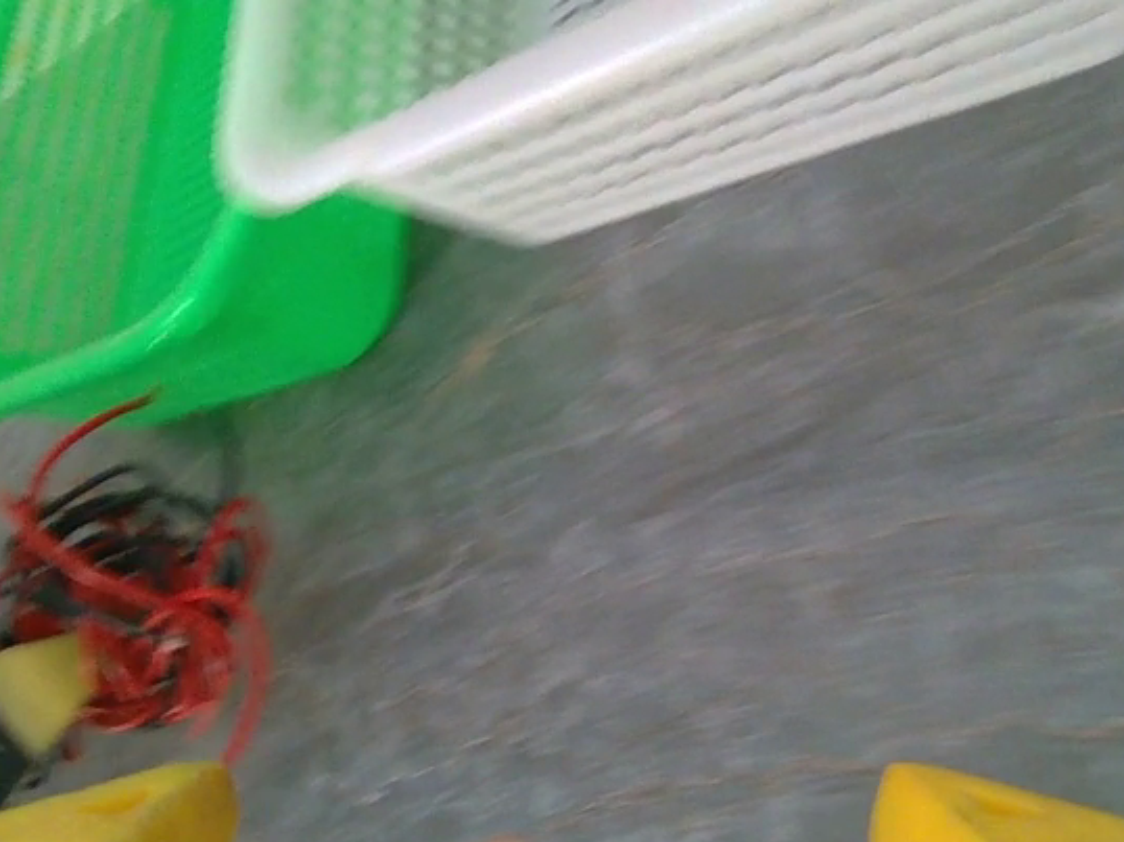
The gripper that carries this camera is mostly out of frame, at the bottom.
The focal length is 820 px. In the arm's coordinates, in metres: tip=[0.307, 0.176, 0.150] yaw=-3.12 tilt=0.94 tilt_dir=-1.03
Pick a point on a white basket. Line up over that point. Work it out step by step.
White basket: at (514, 120)
Where the gripper would land: (864, 780)
Offset right in the image: about -0.028 m
Offset up in the image: about 0.134 m
Image right, in the arm's axes = (cos(yaw), sin(yaw)) = (cos(-3.12), sin(-3.12)) = (-1.000, -0.022)
Image up, in the arm's axes = (-sin(yaw), cos(yaw)) = (0.022, -1.000)
Move = offset right * image right + offset up * image up = -0.028 * (-1.000, -0.022) + 0.134 * (0.022, -1.000) = (0.031, -0.133) m
Goal = tip + move = (0.307, 0.176) + (0.031, -0.133) = (0.338, 0.043) m
Length of the move = sqrt(0.031^2 + (-0.133)^2) = 0.137 m
Already lined up (within 0.02 m)? 0.137 >= 0.02, so no
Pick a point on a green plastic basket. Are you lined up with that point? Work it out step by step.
Green plastic basket: at (88, 272)
Where the gripper would land: (864, 780)
Offset right in the image: about -0.354 m
Offset up in the image: about 0.252 m
Image right, in the arm's axes = (cos(yaw), sin(yaw)) = (cos(-3.12), sin(-3.12)) = (-1.000, -0.022)
Image up, in the arm's axes = (-sin(yaw), cos(yaw)) = (0.022, -1.000)
Move = offset right * image right + offset up * image up = -0.354 * (-1.000, -0.022) + 0.252 * (0.022, -1.000) = (0.360, -0.244) m
Goal = tip + move = (0.307, 0.176) + (0.360, -0.244) = (0.667, -0.068) m
Length of the move = sqrt(0.360^2 + (-0.244)^2) = 0.435 m
Lined up (within 0.02 m)? 0.435 >= 0.02, so no
